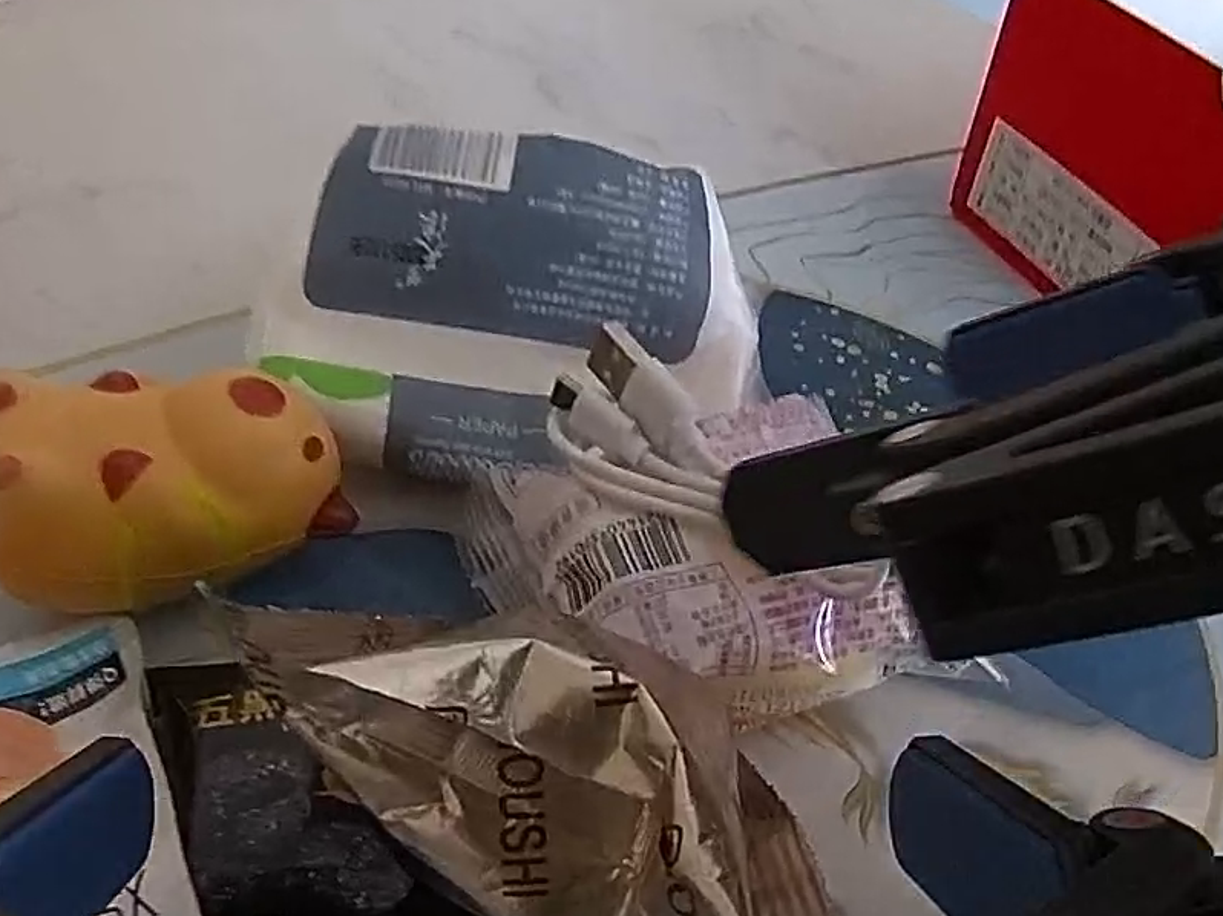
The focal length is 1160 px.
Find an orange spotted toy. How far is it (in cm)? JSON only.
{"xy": [149, 484], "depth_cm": 20.6}
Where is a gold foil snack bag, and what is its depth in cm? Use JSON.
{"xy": [518, 772], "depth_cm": 13.9}
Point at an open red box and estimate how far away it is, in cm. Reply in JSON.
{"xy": [1131, 127], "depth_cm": 32.3}
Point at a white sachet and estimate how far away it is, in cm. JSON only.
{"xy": [31, 722], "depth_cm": 19.8}
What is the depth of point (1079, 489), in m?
0.103
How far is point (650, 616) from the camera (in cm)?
20.7
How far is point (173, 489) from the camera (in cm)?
20.9
